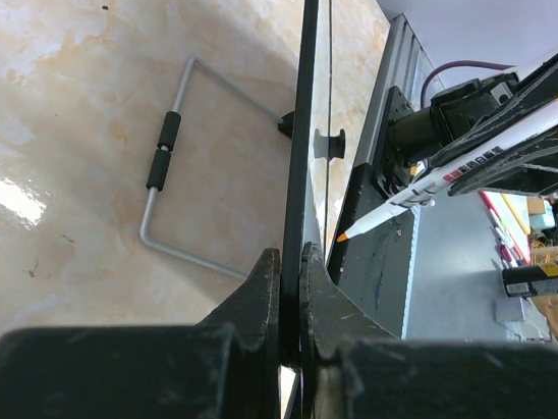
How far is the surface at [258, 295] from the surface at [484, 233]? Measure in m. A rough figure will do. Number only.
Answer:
0.75
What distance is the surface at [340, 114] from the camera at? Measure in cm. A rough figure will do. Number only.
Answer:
45
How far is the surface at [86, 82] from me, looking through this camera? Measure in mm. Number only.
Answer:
236
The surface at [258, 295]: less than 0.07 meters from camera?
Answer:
No.
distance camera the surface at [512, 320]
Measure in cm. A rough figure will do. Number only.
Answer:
66
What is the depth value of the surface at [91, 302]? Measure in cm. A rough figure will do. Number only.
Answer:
21
